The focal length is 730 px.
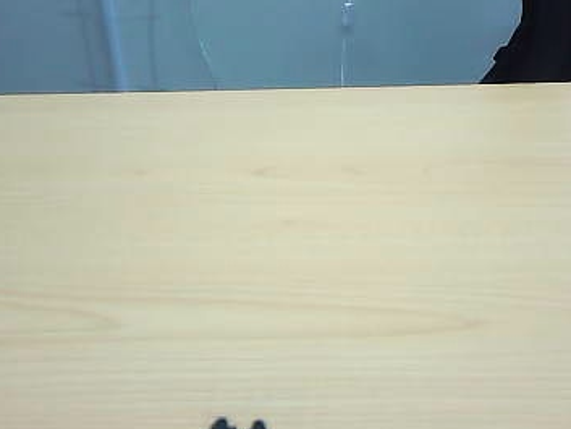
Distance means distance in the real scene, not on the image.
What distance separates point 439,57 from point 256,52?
0.521 metres

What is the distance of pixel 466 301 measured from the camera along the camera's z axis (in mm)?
421

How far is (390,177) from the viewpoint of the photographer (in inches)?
22.30

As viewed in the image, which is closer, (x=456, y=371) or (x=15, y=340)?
(x=456, y=371)

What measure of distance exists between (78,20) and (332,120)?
61.98 inches

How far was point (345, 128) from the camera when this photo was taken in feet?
2.143

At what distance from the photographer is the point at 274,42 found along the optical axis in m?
2.057

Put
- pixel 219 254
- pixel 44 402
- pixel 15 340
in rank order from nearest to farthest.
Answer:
pixel 44 402
pixel 15 340
pixel 219 254

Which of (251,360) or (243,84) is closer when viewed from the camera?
(251,360)

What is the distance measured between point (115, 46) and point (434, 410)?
1908 millimetres

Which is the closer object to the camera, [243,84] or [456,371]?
[456,371]

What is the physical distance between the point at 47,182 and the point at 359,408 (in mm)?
342

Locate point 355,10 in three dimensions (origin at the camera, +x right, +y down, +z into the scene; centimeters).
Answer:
(19.2, -56.3, 199.5)

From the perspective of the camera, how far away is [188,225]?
0.514 metres

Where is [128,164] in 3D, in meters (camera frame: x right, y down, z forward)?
(-0.128, -0.041, 0.606)

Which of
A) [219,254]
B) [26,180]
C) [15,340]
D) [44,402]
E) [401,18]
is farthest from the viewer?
[401,18]

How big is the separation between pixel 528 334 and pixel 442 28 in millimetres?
1744

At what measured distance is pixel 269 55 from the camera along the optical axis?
207.8cm

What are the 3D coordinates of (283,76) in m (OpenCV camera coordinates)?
(-0.005, -0.398, 2.108)

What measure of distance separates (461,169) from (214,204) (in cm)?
19.5

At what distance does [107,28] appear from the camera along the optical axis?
205.5 centimetres

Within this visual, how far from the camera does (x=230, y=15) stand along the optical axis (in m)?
2.021

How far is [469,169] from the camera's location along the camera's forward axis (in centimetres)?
57.2
